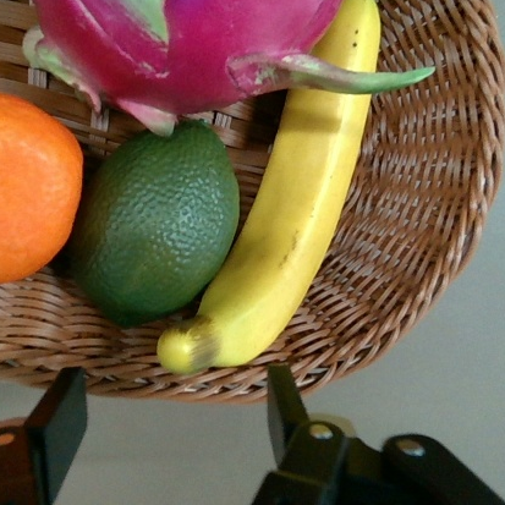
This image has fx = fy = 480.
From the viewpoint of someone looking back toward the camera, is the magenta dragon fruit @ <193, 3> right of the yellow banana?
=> Yes.
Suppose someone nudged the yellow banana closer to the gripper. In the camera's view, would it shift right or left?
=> Left.
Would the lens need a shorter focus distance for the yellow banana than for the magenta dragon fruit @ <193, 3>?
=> No.
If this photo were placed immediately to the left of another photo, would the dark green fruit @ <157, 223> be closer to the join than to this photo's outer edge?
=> No.
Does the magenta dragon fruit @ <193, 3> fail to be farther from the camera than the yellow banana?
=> Yes.
